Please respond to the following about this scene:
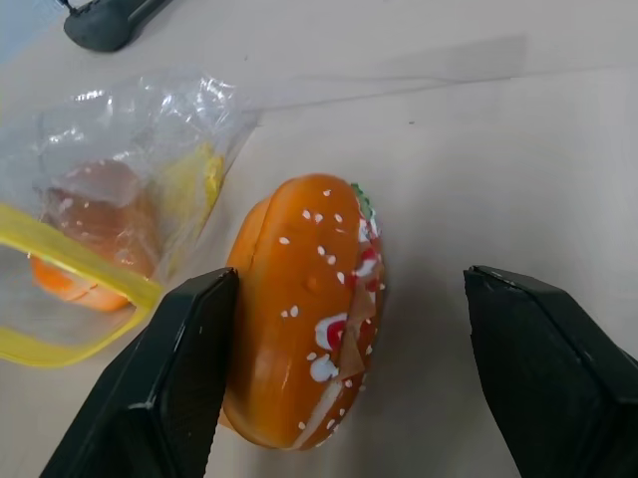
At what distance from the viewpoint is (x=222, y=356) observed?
3.21 inches

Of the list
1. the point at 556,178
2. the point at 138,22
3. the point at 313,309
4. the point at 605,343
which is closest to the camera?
the point at 605,343

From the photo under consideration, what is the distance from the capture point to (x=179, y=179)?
0.197 m

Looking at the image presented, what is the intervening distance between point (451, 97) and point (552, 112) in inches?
1.56

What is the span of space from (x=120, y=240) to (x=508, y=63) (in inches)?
7.25

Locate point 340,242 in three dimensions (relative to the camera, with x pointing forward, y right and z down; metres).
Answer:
(0.095, 0.006, 0.001)

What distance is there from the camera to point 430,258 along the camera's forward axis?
0.400 ft

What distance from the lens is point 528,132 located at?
136 mm

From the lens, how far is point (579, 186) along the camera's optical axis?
11.7 cm

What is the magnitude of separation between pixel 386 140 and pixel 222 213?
0.253 feet

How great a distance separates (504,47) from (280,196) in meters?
0.134

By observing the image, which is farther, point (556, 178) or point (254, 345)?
point (556, 178)

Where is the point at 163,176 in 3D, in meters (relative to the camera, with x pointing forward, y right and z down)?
(0.202, -0.078, -0.033)

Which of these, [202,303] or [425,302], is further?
[425,302]

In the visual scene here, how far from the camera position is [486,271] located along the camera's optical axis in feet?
0.287

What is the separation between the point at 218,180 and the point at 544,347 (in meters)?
0.155

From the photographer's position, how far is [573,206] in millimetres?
113

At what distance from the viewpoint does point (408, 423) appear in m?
0.092

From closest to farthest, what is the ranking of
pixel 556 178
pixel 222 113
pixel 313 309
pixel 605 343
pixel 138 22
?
pixel 605 343 → pixel 313 309 → pixel 556 178 → pixel 222 113 → pixel 138 22

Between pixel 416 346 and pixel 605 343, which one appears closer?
pixel 605 343

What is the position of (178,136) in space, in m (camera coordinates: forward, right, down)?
(0.217, -0.076, -0.057)

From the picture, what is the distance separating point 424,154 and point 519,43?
0.234ft

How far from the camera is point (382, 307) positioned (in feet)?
0.383
